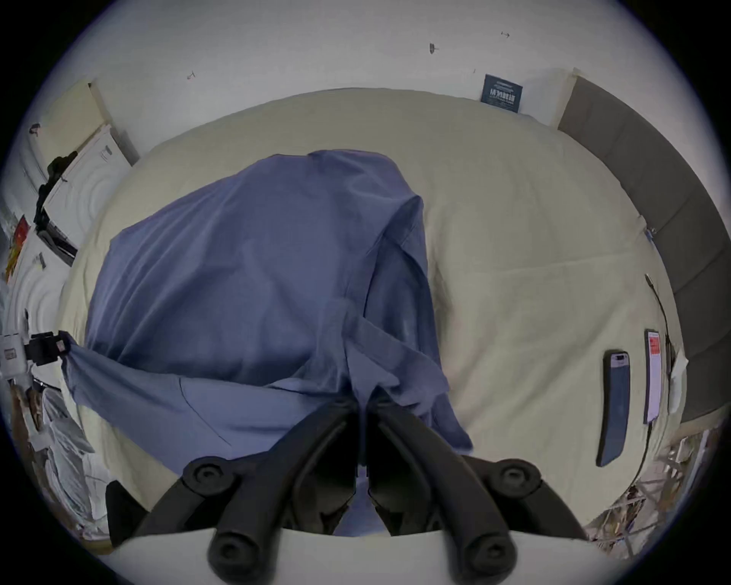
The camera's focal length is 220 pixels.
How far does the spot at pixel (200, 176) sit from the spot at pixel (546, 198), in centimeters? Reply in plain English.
A string stretched from the spot at pixel (546, 198) to the spot at pixel (200, 176) would measure 63.1 cm.
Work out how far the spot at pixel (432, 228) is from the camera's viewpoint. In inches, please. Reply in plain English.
The spot at pixel (432, 228) appears at a camera distance of 8.7 in.
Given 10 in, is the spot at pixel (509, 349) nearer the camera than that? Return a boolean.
true
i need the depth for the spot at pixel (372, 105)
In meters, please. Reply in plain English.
In camera coordinates, the spot at pixel (372, 105) has a depth of 0.416 m.
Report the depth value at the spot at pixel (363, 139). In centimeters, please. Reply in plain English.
Relative to the camera, the spot at pixel (363, 139) sits at a depth of 31.2 cm.
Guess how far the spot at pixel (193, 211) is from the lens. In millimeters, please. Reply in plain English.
The spot at pixel (193, 211) has a depth from the camera of 227 mm.
